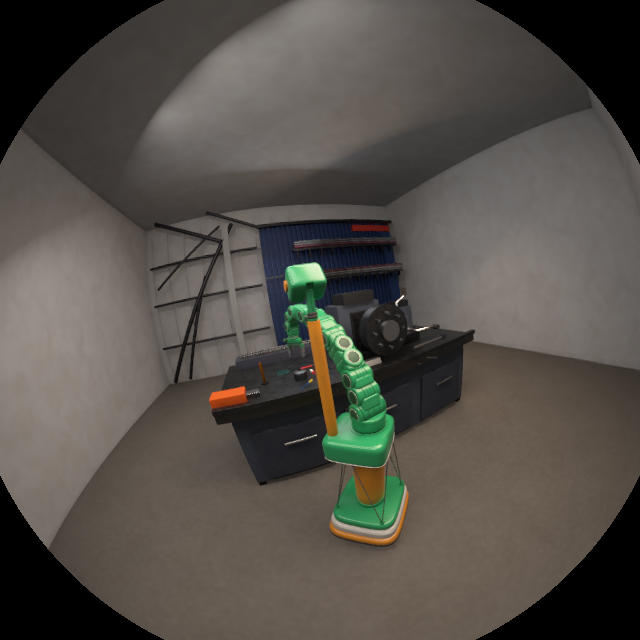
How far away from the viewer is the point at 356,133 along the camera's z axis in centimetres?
243.4

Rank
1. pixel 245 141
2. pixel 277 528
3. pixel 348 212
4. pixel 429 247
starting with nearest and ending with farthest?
pixel 277 528 → pixel 245 141 → pixel 429 247 → pixel 348 212

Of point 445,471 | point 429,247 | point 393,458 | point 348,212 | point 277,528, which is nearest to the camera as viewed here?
point 277,528

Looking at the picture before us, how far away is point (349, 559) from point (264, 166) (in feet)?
16.234

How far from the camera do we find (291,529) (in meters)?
0.977

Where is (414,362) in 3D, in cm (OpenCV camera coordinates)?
(81.0, 36.4, 169.3)

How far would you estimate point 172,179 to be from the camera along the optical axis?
2.515 meters

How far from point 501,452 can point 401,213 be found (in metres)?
6.045

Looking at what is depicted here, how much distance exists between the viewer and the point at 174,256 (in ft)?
13.988

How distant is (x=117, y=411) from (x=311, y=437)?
3.195m

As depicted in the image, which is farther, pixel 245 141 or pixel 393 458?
pixel 245 141

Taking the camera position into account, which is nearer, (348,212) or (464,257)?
(464,257)

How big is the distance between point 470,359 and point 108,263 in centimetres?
675.1

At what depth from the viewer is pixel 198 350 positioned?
461.9cm

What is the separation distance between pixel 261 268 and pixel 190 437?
3978mm

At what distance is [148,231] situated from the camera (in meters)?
3.940

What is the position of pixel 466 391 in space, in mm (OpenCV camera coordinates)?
(1948, 950, 2280)

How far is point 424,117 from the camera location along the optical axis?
74.60 inches

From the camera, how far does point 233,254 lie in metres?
4.743

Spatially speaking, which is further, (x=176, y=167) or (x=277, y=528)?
(x=176, y=167)

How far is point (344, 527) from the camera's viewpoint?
82.1 centimetres

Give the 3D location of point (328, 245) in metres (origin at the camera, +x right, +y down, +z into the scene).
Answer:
(0.196, -1.714, 4.732)

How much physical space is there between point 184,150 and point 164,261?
307.5 centimetres
